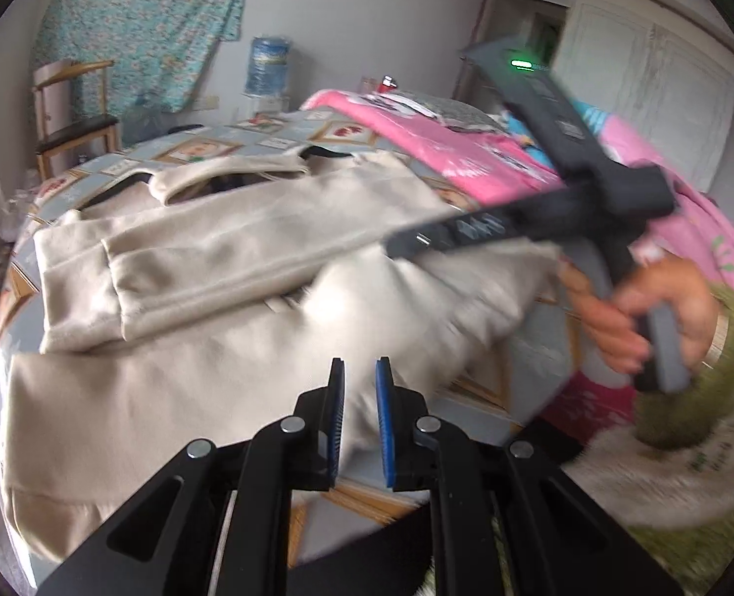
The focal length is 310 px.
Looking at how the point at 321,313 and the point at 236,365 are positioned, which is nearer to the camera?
the point at 236,365

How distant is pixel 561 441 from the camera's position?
0.22 metres

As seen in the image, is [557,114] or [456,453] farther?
[557,114]

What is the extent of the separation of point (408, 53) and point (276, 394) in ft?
8.98

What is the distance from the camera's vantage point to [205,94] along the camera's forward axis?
1.43 metres

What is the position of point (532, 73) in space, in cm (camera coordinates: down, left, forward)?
(-10.2, -7.7, 9.5)

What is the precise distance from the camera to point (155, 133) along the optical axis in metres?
1.25

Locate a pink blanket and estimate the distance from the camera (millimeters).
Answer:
(434,136), 639 millimeters

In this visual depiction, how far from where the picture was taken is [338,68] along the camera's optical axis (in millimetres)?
1773

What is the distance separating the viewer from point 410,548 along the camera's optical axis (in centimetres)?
13.0

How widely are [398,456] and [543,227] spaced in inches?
4.09

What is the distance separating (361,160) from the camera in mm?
441

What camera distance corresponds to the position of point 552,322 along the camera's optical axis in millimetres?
279

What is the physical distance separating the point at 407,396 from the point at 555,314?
271 mm

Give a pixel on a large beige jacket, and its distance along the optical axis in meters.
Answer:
(186, 254), 0.219 meters

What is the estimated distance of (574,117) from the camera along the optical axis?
0.303 ft

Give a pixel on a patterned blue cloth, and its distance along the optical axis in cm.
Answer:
[186, 149], 42.5 cm

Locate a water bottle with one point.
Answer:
(268, 64)

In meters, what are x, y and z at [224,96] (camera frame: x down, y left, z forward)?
(-1.327, 0.935, 1.512)

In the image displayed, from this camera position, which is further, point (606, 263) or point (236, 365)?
point (236, 365)

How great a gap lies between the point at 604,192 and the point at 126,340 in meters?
0.27
